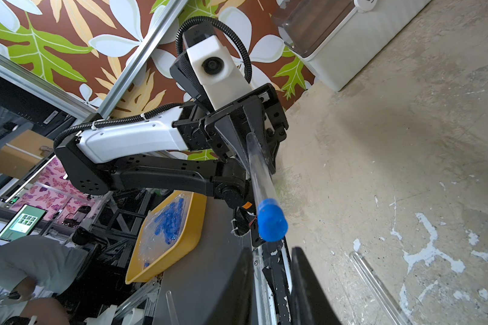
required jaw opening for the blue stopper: 1.5 cm
